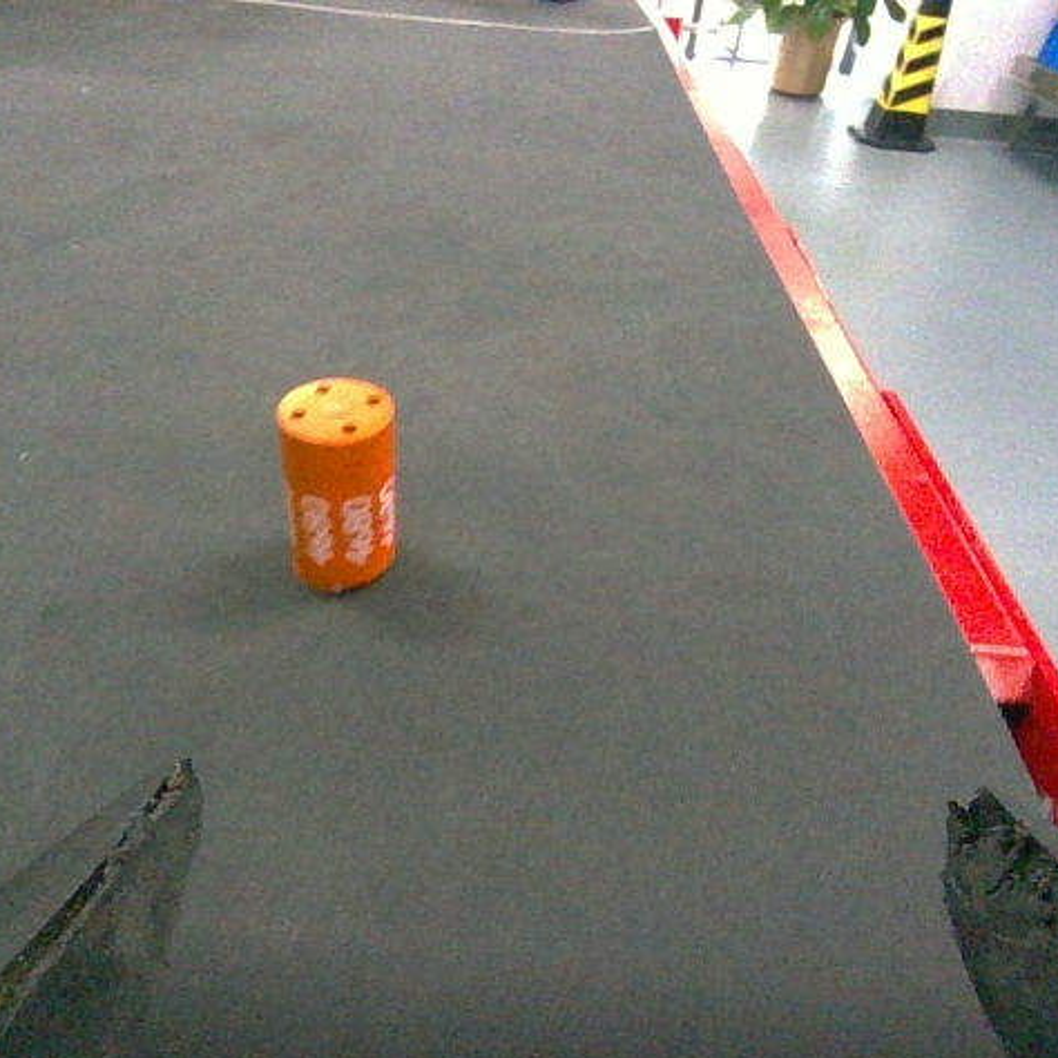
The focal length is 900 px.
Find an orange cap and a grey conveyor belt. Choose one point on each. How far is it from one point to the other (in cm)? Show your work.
Orange cap: at (335, 422), depth ≈ 33.3 cm
Grey conveyor belt: at (583, 793), depth ≈ 31.4 cm
Offset across the image ≈ 16.1 cm
Depth offset = 33.3 − 31.4 = 1.9 cm
Total distance = √(offset across the image² + depth offset²) = √(16.1² + 1.9²) = 16.2 cm
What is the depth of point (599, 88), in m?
1.06
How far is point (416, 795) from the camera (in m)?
0.31
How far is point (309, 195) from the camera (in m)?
0.73
